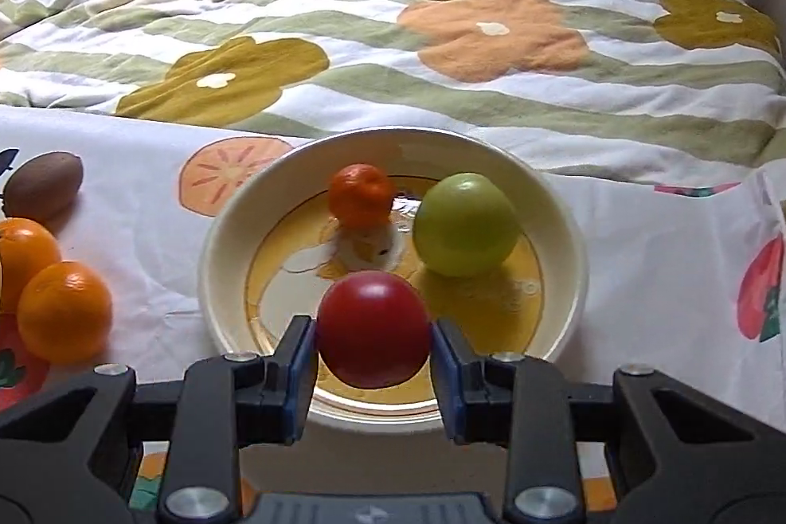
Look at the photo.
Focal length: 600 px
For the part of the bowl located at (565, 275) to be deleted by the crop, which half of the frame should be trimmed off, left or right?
Right
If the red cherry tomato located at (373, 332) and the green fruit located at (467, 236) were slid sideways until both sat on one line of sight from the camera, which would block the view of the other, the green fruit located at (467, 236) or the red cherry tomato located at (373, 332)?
The red cherry tomato
